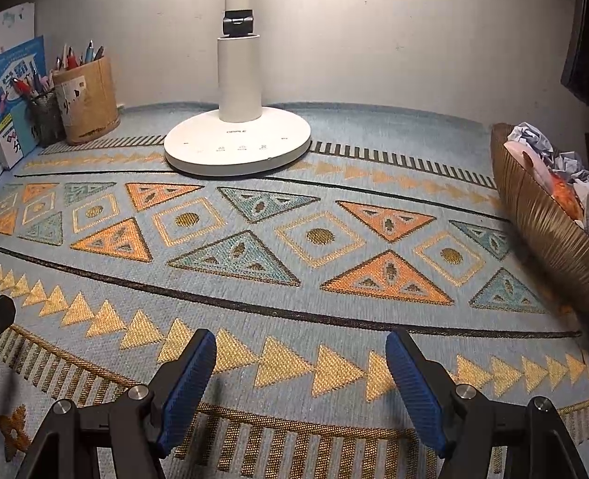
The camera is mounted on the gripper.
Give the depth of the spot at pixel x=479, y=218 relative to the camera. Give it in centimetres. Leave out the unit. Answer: 22.9
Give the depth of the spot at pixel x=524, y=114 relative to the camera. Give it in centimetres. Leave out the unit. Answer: 28.5
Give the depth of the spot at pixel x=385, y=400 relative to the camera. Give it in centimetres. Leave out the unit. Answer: 11.9
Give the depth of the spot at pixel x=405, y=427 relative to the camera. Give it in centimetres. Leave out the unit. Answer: 10.8
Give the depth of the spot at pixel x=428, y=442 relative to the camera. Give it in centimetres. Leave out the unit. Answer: 6.2
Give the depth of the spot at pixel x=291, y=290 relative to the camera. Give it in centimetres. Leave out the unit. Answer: 16.6
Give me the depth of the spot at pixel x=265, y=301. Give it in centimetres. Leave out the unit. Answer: 15.9
